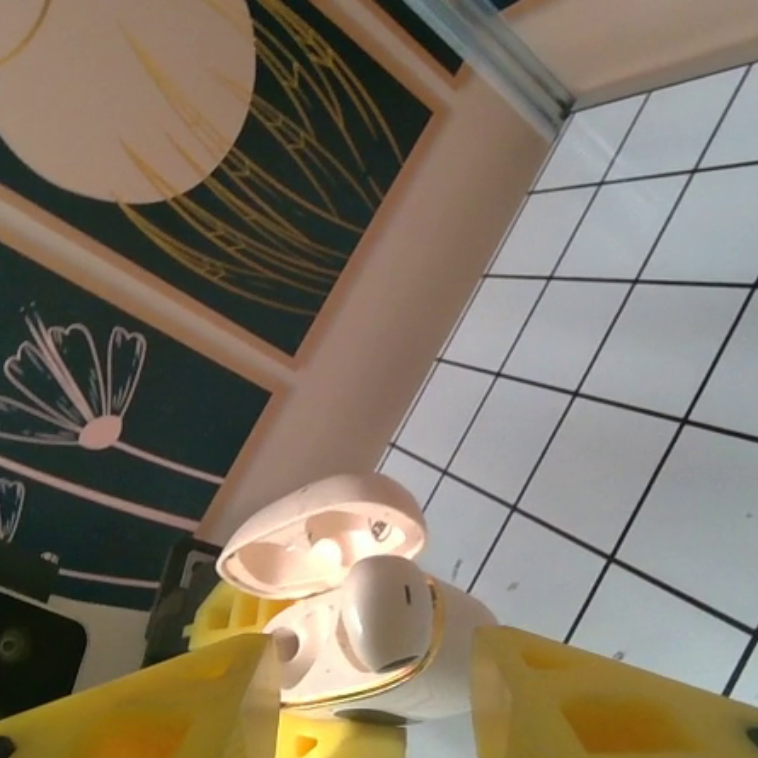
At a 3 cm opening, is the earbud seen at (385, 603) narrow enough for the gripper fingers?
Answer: yes
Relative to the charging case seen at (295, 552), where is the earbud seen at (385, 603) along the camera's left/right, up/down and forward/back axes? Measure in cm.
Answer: right: 1.9, down: 0.3, back: 2.8
